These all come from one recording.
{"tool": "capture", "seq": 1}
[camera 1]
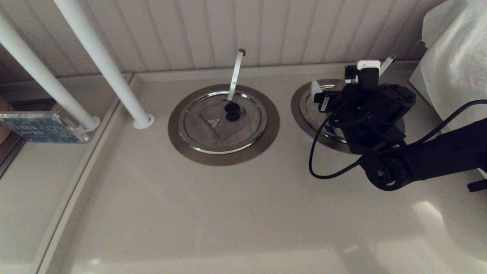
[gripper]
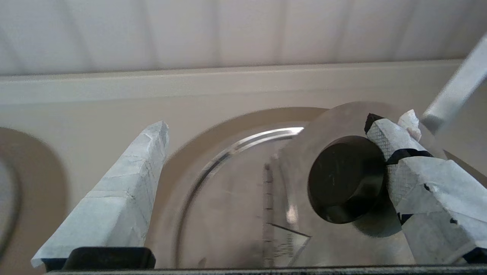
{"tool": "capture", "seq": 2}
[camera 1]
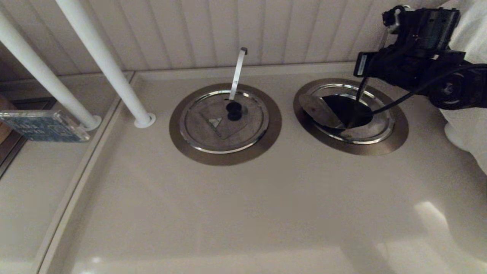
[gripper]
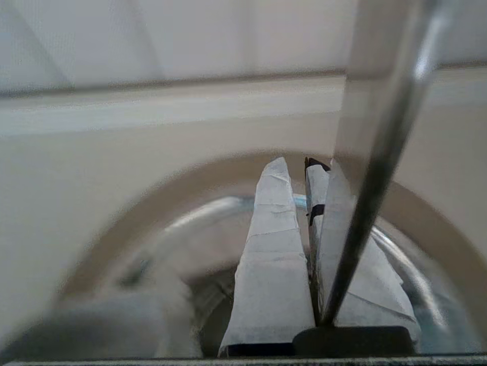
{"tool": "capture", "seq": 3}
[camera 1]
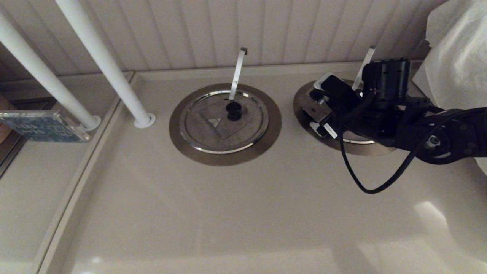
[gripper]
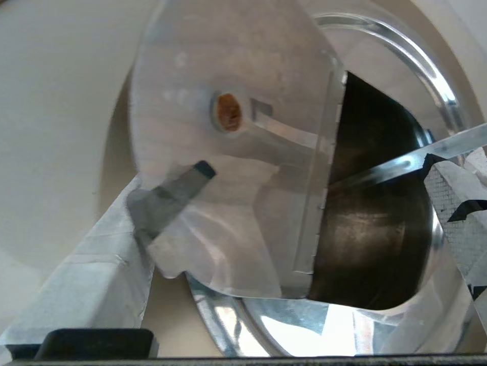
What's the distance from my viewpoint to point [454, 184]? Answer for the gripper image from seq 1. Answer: It's about 7.4 cm away.
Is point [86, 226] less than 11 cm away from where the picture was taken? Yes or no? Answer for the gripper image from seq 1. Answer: yes
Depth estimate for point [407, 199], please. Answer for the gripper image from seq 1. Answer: It's 8.2 cm away.
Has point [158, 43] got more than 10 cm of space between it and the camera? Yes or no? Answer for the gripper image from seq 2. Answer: yes
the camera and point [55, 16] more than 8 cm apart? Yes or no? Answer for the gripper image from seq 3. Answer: yes
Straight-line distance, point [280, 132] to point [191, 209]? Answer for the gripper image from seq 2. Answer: Close to 9.9 cm.
